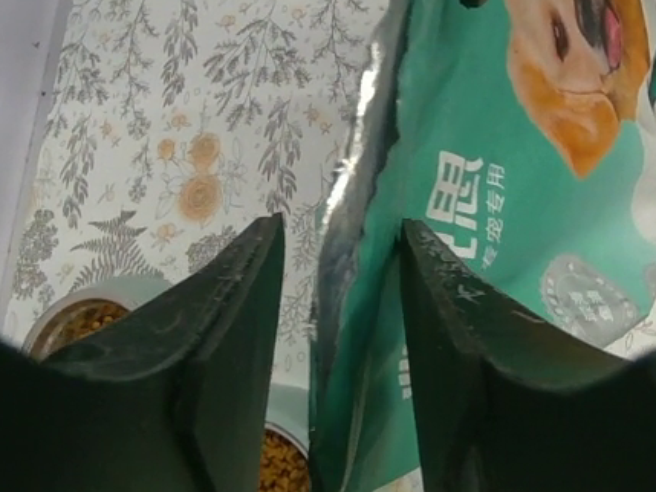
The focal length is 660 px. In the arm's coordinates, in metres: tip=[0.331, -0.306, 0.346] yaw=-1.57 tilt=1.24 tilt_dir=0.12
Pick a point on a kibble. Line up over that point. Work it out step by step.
Kibble: at (285, 466)
Spot straight below the gripper: (509, 335)
Gap right in the picture ~ -0.148 m
Gap up in the picture ~ -0.083 m
Picture right, in the arm's axes = (cos(yaw), sin(yaw)) = (cos(-1.57), sin(-1.57)) = (0.001, -1.000)
Picture up, in the arm's axes = (-sin(yaw), cos(yaw)) = (1.000, 0.001)
Move = gap right * picture right + gap up * picture up = -0.148 * (0.001, -1.000) + (-0.083) * (1.000, 0.001) = (-0.083, 0.148) m
Target = tip + move = (0.331, -0.306) + (-0.083, 0.148) = (0.248, -0.158) m
Length of the move = sqrt((-0.083)**2 + 0.148**2) = 0.170 m
Lined up before the move (within 0.02 m)? 0.170 >= 0.02, so no
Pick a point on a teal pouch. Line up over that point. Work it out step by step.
Teal pouch: at (514, 123)
Spot straight below the gripper: (509, 335)
Gap right in the picture ~ 0.038 m
Gap up in the picture ~ 0.037 m
Picture right, in the arm's axes = (cos(yaw), sin(yaw)) = (cos(-1.57), sin(-1.57)) = (0.001, -1.000)
Picture up, in the arm's axes = (-sin(yaw), cos(yaw)) = (1.000, 0.001)
Move = gap right * picture right + gap up * picture up = 0.038 * (0.001, -1.000) + 0.037 * (1.000, 0.001) = (0.037, -0.038) m
Target = tip + move = (0.331, -0.306) + (0.037, -0.038) = (0.368, -0.344) m
Length of the move = sqrt(0.037**2 + (-0.038)**2) = 0.053 m
Lined up before the move (within 0.02 m)? 0.053 >= 0.02, so no
